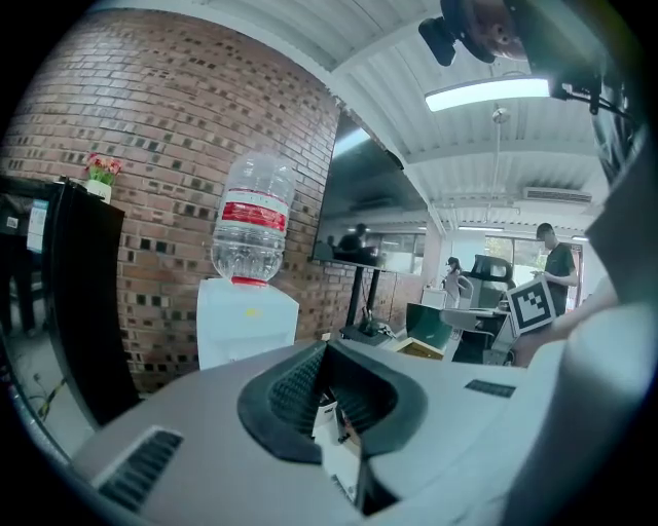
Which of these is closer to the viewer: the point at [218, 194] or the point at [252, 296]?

the point at [252, 296]

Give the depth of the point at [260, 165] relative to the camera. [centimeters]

44.4 cm

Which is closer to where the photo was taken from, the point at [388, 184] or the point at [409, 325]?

the point at [388, 184]

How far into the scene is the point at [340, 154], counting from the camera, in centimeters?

61.6 cm

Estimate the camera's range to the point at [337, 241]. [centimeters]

65.3 cm

